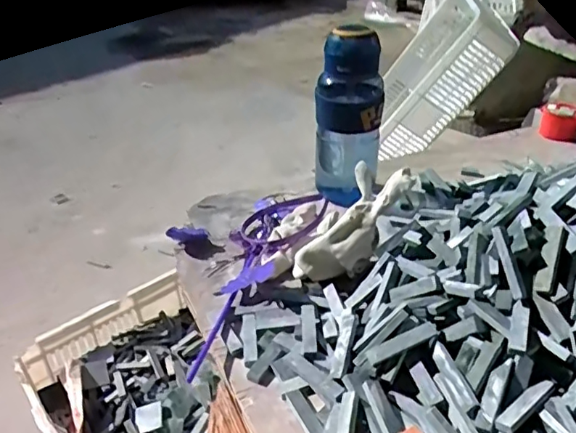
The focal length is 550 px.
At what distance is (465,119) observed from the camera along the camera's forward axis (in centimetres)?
158.8

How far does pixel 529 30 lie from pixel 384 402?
42.88 inches

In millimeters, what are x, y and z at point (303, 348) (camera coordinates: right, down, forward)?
(14, 116, 488)

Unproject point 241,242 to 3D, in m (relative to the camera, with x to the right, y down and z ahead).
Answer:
(-0.053, 0.029, 0.629)

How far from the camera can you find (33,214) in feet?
3.664

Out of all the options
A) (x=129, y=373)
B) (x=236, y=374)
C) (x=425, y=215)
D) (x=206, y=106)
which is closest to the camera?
(x=236, y=374)

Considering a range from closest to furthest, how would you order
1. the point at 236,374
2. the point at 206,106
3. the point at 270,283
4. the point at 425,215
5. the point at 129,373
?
the point at 236,374 < the point at 270,283 < the point at 425,215 < the point at 129,373 < the point at 206,106

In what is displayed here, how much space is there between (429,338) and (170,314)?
26.08 inches

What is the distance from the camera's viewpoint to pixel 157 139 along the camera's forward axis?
1.050 m

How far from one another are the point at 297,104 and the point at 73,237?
586 mm

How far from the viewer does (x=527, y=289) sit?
1.454 ft

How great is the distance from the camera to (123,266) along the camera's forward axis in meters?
1.147

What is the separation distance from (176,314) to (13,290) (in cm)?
29.0

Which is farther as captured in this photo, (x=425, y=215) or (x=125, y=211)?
(x=125, y=211)

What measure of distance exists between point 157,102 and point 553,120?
627mm

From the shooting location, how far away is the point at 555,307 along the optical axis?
0.432m

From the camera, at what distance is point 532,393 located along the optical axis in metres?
0.420

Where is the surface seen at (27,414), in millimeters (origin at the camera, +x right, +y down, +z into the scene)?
(-400, 303, 847)

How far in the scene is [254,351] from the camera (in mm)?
513

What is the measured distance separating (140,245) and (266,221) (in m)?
0.596

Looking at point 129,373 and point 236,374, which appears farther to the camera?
point 129,373

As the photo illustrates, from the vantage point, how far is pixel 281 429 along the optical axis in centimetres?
45.5

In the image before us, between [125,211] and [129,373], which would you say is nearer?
[129,373]
